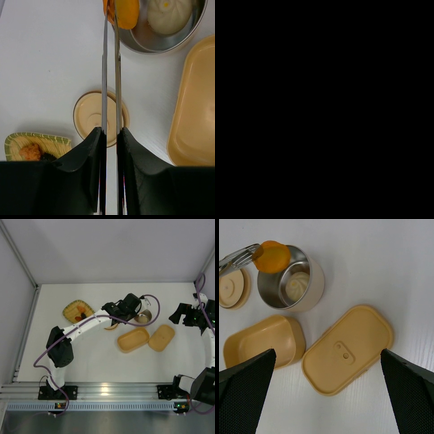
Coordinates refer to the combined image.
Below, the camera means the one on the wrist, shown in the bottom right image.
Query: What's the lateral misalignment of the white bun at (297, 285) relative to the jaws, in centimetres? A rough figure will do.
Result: 6 cm to the left
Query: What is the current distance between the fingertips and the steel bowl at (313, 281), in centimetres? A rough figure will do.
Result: approx. 18 cm
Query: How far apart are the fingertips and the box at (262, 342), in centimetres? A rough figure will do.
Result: approx. 29 cm
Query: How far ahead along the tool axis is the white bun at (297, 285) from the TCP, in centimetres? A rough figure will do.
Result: approx. 19 cm
